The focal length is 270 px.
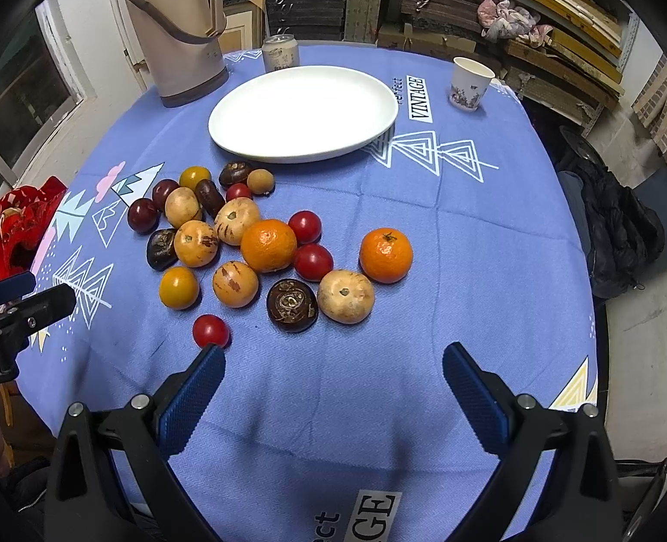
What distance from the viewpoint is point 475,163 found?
0.294 meters

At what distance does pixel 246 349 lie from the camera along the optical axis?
0.207 metres

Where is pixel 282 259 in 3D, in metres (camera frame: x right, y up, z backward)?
(-0.041, 0.009, -0.209)

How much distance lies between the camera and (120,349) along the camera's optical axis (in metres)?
0.202

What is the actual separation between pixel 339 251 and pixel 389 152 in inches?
6.04

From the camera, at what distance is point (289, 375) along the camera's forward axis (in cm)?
19.9

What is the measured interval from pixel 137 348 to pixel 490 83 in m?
0.753

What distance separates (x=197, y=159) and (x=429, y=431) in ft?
1.332

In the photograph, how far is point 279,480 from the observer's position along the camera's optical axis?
0.160 m

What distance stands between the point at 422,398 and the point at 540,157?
413mm

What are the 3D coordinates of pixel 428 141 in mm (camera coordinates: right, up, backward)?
(127, 173, -310)

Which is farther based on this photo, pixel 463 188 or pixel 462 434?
pixel 463 188

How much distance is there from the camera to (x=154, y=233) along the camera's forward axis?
0.235 meters

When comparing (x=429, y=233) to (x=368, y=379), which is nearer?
(x=368, y=379)

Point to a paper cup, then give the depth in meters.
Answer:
(469,84), 0.302 meters

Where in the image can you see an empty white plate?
[303,113]

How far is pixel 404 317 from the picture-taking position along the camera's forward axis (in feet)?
0.711

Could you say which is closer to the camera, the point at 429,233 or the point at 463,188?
the point at 429,233

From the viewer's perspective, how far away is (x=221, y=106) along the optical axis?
310mm
